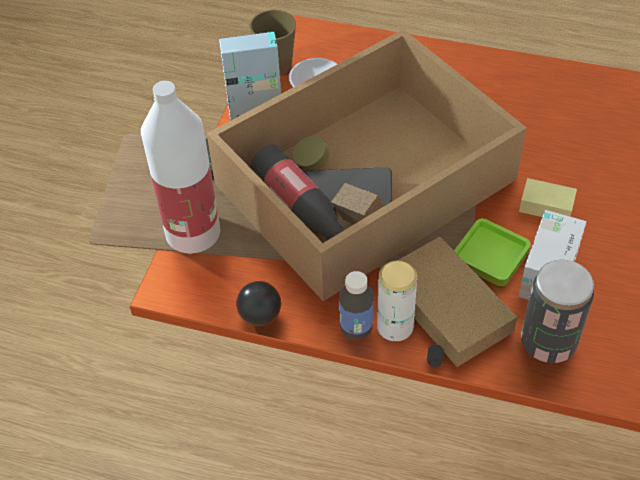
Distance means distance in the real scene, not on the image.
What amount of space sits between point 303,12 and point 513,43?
70.2cm

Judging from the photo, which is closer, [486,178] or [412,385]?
[486,178]

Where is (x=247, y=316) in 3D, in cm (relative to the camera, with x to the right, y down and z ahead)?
(-10.5, 11.1, 145.6)

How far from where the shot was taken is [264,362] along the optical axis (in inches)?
99.17

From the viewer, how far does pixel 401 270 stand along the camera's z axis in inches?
54.55

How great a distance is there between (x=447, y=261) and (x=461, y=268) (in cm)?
2.4

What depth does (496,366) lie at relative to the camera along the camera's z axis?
1441 mm

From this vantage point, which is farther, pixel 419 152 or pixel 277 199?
pixel 419 152

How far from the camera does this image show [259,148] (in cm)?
166.1

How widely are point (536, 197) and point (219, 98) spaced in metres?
1.694

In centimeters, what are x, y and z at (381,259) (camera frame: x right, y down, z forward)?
(9.5, 3.0, 154.5)

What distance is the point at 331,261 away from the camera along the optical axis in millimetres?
1455

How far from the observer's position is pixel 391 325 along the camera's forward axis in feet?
4.711

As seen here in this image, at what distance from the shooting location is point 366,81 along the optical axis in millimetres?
1726

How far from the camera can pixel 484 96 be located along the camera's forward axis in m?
1.609

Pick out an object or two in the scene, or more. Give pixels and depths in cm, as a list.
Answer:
- bottle (180, 172): 143.3 cm

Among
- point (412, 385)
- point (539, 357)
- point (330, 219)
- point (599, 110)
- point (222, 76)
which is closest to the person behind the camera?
point (539, 357)

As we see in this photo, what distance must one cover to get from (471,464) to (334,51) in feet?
3.411
